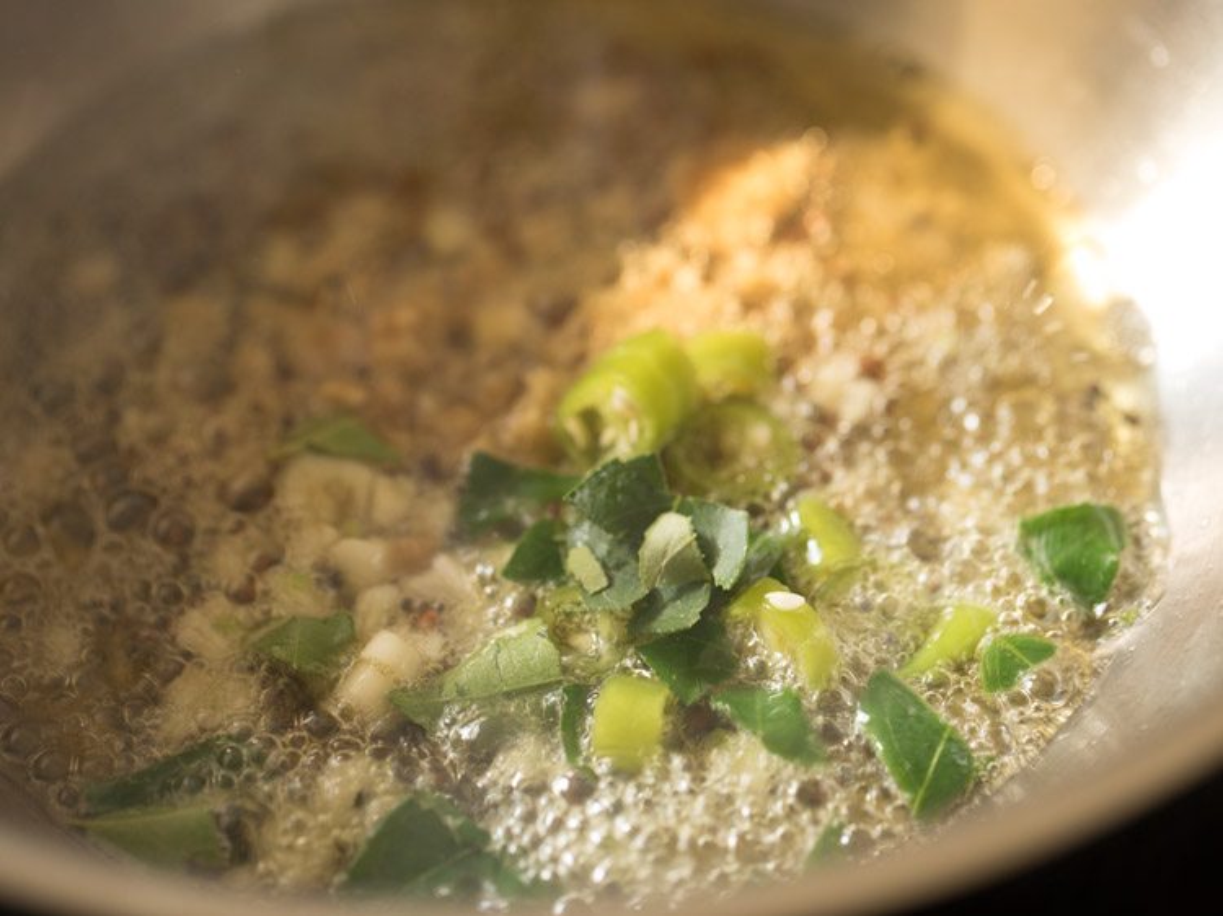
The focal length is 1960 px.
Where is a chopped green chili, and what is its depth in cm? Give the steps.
Location: (628, 400)
Endpoints: (565, 449), (685, 354)
Size in the image = sqrt((685 - 565)^2 + (449 - 354)^2) = 153 px
Physical size: about 1.2 cm
Distance = focal length * physical size / size in the image = 1960 * 1.2 / 153 = 15.4 cm
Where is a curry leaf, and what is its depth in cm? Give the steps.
Location: (429, 853)
Endpoints: (359, 849), (527, 884)
Size in the image = sqrt((527 - 359)^2 + (884 - 849)^2) = 172 px
Physical size: about 1.2 cm
Distance = focal length * physical size / size in the image = 1960 * 1.2 / 172 = 13.7 cm
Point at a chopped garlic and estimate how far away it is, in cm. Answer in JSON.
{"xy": [385, 670], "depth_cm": 14.2}
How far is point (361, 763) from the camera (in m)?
0.139
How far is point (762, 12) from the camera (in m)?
0.192
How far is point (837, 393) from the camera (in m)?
0.161
